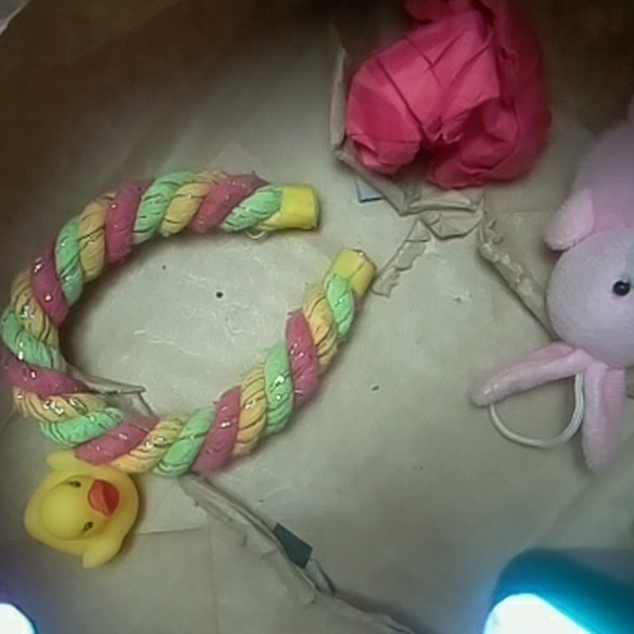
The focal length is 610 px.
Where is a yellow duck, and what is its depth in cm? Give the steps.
Pixel: (81, 512)
Opposite edges: (61, 550), (103, 466)
Apparent span = sqrt((103 - 61)^2 + (550 - 466)^2) = 94 px
Real span: about 2.8 cm
Depth = focal length * real span / apparent span = 610 * 2.8 / 94 = 18.2 cm
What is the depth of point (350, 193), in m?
0.183
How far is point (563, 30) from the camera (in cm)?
15.5
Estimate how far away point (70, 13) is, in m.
0.124
